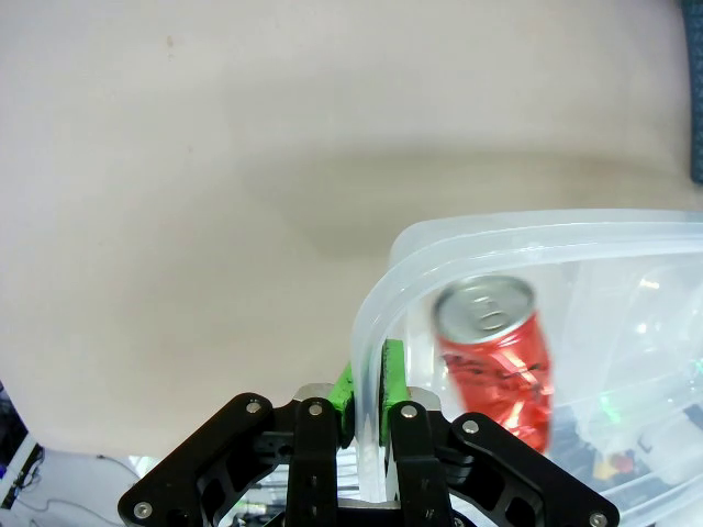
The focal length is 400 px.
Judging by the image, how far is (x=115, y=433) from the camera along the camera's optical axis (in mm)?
389

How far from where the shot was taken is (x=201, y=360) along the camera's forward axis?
0.36 m

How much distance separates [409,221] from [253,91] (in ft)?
0.55

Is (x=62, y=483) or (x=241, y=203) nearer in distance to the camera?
(x=241, y=203)

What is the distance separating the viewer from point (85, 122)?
0.27 meters

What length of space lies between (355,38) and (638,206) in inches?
13.40

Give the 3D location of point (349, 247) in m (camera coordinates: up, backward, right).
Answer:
(0.018, -0.336, -0.001)

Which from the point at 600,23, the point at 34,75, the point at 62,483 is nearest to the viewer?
the point at 34,75

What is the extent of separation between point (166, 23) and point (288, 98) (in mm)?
122

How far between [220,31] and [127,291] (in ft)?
0.79

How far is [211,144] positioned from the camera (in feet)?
0.95

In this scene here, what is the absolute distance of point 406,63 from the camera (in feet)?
0.93

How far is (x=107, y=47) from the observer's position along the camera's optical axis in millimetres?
247

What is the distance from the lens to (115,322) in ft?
1.11

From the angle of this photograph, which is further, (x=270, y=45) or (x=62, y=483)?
(x=62, y=483)

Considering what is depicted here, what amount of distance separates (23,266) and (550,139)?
20.61 inches

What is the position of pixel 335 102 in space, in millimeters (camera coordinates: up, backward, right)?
(129, -290, -12)

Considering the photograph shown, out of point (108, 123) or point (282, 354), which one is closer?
point (108, 123)

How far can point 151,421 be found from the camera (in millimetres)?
385

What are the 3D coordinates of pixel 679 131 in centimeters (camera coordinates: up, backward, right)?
(15.9, -32.4, 37.6)

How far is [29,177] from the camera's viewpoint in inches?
10.79

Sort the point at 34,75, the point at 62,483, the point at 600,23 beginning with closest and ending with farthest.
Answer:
the point at 34,75 → the point at 600,23 → the point at 62,483

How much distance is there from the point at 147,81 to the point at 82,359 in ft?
0.94
